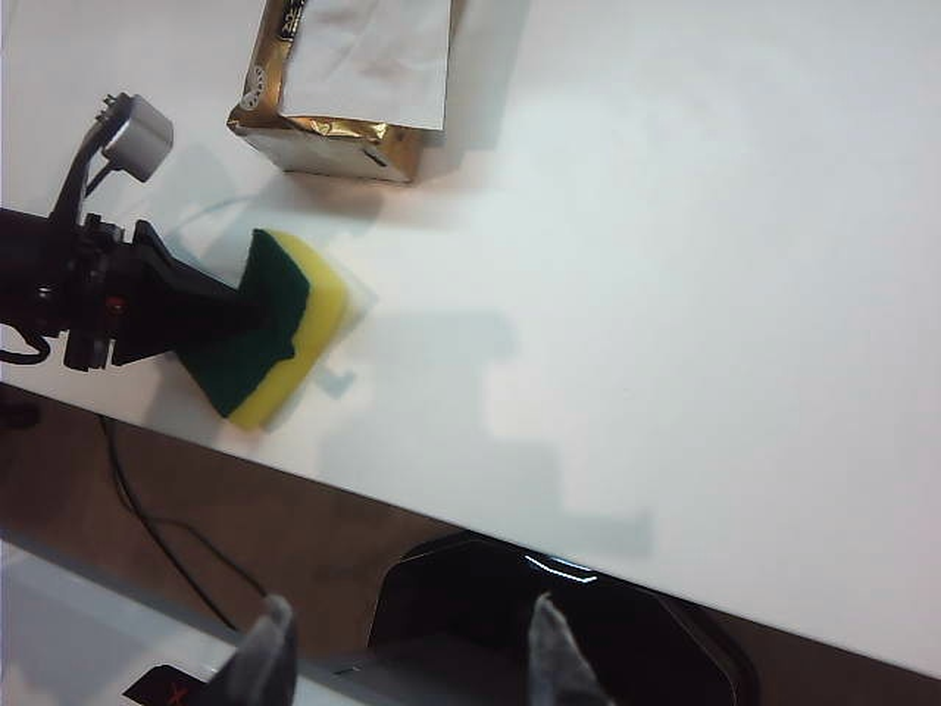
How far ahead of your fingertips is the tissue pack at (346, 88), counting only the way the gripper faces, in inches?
11.9in.
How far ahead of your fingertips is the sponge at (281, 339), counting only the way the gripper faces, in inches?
10.2in.
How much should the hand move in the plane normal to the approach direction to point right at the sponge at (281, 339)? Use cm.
Left 10.7cm, then down 10.9cm.
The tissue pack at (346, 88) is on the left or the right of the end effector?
Left.
